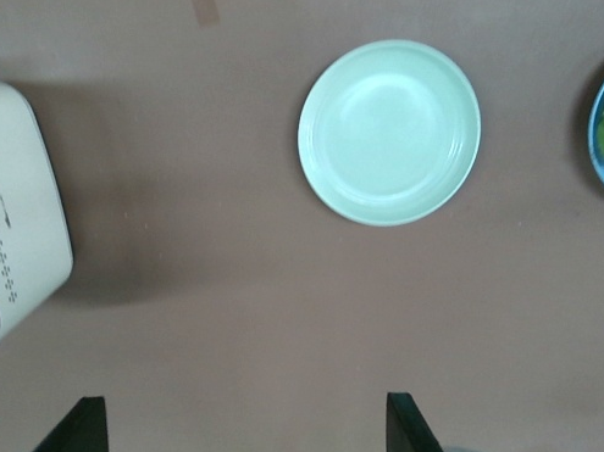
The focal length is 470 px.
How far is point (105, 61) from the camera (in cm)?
51.8
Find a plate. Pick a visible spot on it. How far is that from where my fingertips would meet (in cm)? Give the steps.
Where the fingertips would meet: at (249, 405), depth ≈ 16.4 cm
Plate: at (391, 123), depth ≈ 52.7 cm
Forward = object depth - fingertip depth = 52.7 - 16.4 = 36.3 cm
Right of the fingertips ≈ 13.4 cm
Down from the fingertips ≈ -17.8 cm
Straight-line distance = √(forward² + right² + down²) = √(36.3² + 13.4² + (-17.8)²) = 42.6 cm
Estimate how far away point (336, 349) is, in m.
0.618
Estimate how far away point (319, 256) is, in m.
0.581
